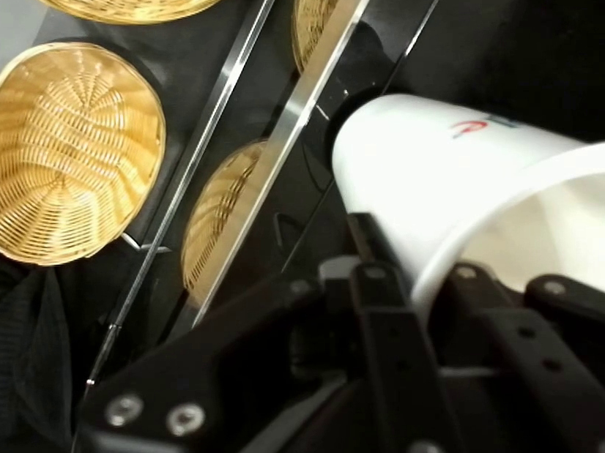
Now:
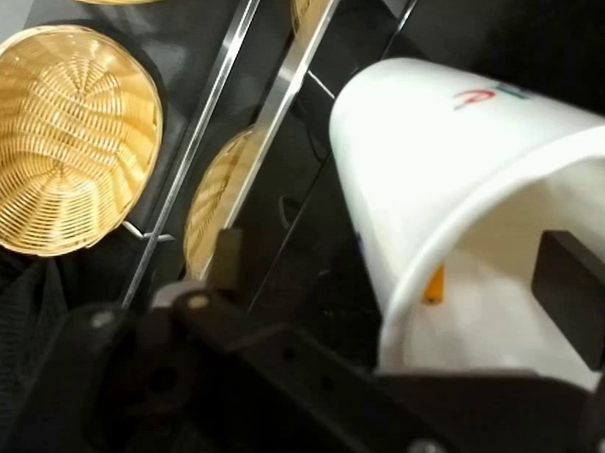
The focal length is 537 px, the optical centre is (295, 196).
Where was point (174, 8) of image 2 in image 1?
[180, 30]
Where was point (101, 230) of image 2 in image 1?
[100, 241]
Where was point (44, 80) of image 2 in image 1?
[50, 94]
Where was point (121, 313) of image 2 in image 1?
on the gripper
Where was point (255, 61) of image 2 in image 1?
[254, 80]
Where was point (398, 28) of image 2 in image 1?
[400, 62]
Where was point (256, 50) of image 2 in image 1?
[256, 70]
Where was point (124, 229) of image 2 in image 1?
[122, 240]
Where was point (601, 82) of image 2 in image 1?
[581, 107]
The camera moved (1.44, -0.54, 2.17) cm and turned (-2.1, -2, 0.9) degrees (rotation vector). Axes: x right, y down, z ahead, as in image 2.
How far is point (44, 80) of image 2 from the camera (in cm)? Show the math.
Match in image 1: (50, 94)
Lens distortion: small
With the camera's turn undone = (50, 94) rotated by (2.1, 2, -0.9) degrees = (69, 79)
Shift in x = 69 − 44 = 25 px
Pixels from centre = 69 − 295 = -226 px
Depth = (focal length × move right − pixels from centre × move ahead) ÷ shift = (537 × 1.44 − (-226) × 2.17) ÷ 25 = (773.28 − (-490.42)) ÷ 25 = 1263.7 ÷ 25 = 50.5 cm
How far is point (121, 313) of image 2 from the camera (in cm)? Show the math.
Match in image 1: it moves with the camera, so can't triangulate
Depth ≈ 11.0 cm
